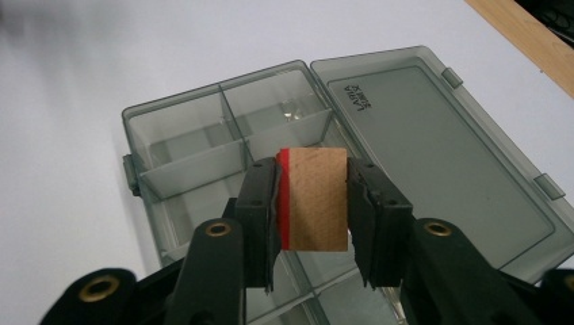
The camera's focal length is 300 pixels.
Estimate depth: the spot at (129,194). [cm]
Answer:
20.4 cm
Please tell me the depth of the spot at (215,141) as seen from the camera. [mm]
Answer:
227 mm
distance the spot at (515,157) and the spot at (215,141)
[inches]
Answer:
9.4 in
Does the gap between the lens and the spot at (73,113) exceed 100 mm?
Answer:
Yes
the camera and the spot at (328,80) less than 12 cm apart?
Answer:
No
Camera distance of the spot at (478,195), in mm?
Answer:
220 mm
